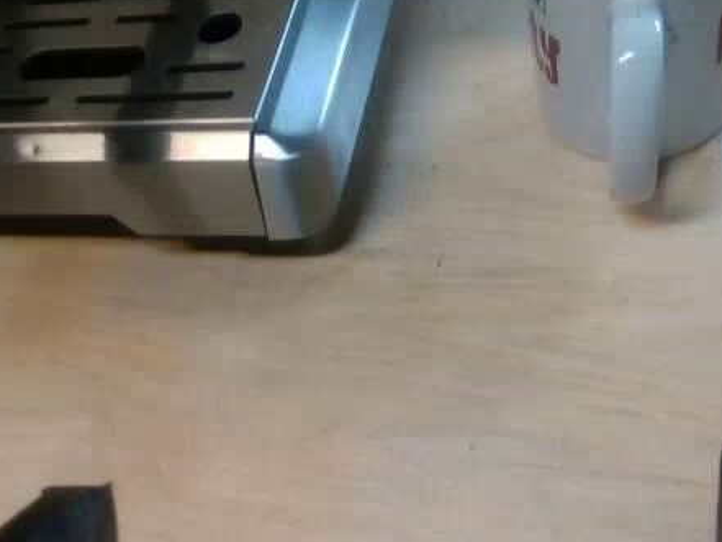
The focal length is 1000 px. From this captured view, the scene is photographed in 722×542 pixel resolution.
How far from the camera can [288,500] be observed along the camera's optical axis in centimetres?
33.6

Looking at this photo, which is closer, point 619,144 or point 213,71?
point 619,144

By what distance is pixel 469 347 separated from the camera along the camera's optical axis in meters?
0.358

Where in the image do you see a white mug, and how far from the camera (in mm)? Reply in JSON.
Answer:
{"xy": [675, 15], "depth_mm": 337}

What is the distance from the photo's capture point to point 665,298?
353 mm

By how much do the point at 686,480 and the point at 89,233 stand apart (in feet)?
0.877

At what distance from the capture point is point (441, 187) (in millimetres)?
410

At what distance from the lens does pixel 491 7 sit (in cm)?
47.3

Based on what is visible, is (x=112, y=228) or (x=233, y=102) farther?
(x=112, y=228)

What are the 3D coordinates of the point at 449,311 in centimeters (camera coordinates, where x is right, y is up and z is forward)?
(3.3, -1.5, 37.0)

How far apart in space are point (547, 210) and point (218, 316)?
135 millimetres

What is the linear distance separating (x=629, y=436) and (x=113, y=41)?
0.261 metres

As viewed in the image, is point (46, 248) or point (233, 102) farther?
point (46, 248)

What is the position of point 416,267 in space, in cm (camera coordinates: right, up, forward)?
(2.2, 0.1, 38.7)

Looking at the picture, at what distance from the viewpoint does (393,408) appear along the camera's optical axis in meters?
0.350

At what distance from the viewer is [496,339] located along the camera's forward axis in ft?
1.175

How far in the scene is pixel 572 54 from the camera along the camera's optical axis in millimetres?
363

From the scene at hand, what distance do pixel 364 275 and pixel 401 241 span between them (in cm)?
2.1
